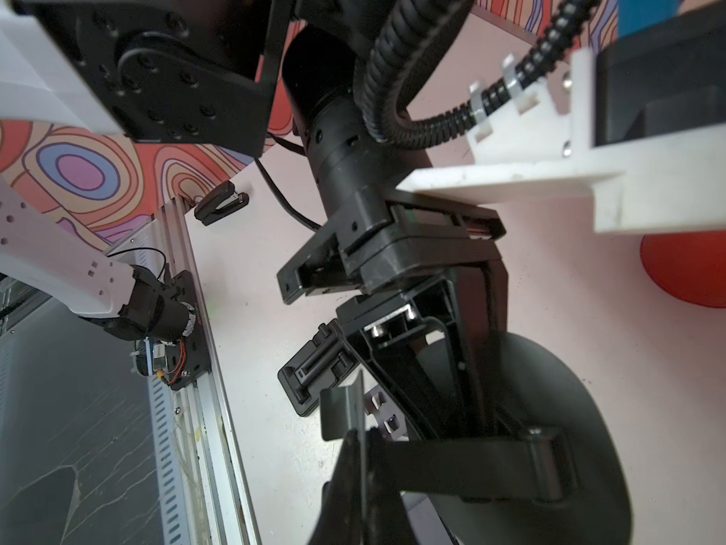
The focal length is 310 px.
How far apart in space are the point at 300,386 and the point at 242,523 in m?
0.167

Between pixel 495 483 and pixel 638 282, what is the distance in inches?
14.24

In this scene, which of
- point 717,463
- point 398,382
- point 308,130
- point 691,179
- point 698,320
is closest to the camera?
point 691,179

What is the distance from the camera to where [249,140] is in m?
0.149

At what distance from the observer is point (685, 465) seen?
272 mm

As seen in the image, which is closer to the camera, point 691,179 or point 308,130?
point 691,179

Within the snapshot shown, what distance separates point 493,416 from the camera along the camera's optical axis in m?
0.111

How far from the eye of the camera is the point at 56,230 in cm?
31.3

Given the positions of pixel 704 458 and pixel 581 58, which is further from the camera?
pixel 704 458

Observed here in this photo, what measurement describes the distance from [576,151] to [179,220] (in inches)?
29.13

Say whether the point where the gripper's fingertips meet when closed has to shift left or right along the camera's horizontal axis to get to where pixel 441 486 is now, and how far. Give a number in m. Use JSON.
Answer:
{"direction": "right", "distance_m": 0.025}

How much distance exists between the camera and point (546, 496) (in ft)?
0.300

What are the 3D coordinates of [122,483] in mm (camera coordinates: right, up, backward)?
(-355, -292, -456)

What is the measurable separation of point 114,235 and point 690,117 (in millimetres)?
901

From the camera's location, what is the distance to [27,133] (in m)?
0.520

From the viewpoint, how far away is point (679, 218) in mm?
69

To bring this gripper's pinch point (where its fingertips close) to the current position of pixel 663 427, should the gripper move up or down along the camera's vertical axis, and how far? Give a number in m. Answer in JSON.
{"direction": "down", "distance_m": 0.087}

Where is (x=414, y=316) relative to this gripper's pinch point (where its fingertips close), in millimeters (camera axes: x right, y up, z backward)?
(18, 34, -25)

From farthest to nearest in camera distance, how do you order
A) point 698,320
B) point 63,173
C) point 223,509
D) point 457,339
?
point 63,173 → point 223,509 → point 698,320 → point 457,339

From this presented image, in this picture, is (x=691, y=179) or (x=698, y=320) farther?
(x=698, y=320)

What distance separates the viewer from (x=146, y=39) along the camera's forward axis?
11.3cm

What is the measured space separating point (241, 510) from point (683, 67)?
0.506m

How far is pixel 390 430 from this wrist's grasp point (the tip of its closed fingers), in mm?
284

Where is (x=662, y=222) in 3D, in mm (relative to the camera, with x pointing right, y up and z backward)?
(70, 11, -70)

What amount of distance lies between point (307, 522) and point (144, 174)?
670mm

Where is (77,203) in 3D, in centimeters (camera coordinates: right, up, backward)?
(-57.9, 13.1, -62.6)

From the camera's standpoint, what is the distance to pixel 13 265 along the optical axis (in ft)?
0.962
